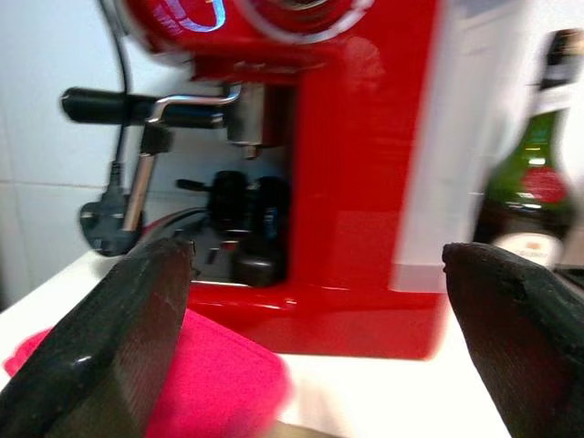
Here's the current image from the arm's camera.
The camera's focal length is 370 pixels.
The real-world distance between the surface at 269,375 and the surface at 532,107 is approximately 348 mm.
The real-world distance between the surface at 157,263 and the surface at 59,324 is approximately 20 mm.
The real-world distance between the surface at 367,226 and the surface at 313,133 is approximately 68 mm.
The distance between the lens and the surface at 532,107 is 353 mm.
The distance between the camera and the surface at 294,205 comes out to 239 mm.
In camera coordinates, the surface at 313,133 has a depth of 221 mm.
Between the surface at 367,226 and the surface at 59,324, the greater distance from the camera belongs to the surface at 367,226.
